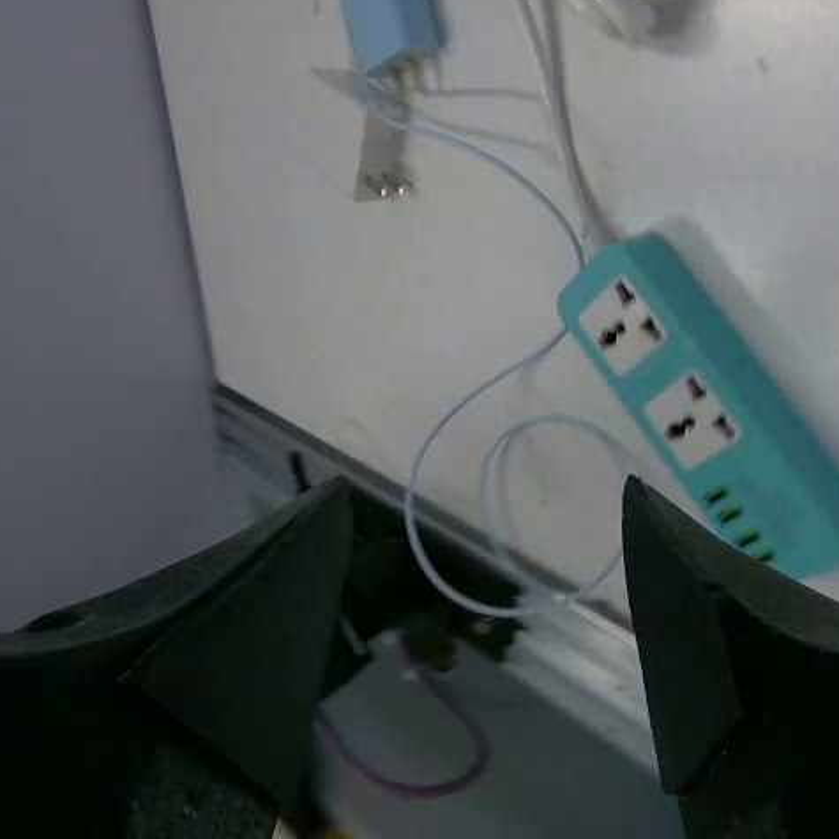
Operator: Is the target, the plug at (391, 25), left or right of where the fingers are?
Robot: The answer is left.
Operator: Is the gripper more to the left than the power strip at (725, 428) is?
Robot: yep
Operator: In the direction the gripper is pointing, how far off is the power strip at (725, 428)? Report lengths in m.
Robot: 0.094 m ahead.
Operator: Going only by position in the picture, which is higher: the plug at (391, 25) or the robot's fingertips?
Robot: The plug at (391, 25) is higher in the picture.
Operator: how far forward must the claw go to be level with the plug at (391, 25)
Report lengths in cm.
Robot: It's 28.2 cm.
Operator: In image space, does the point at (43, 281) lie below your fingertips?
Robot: Nope.
